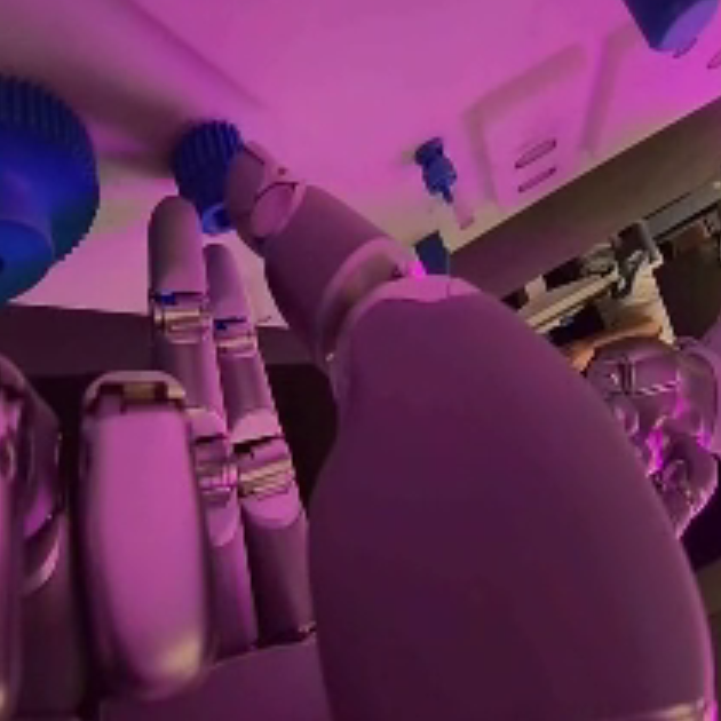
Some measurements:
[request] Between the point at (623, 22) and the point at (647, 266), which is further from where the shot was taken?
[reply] the point at (647, 266)
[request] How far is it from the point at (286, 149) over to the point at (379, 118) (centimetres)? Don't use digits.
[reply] three centimetres
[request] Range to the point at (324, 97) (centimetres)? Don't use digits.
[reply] thirteen centimetres
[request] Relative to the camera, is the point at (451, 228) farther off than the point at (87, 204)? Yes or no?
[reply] yes
